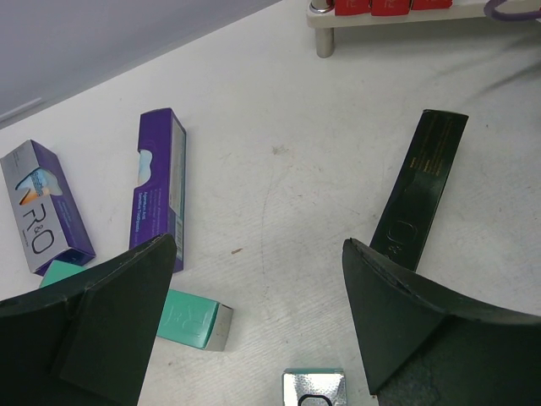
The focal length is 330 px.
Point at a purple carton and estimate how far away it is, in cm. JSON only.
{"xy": [158, 194], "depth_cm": 34.0}
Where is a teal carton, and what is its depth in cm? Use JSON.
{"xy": [196, 321], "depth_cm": 27.6}
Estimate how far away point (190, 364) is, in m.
0.309
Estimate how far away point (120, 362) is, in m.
0.098
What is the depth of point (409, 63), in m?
0.414
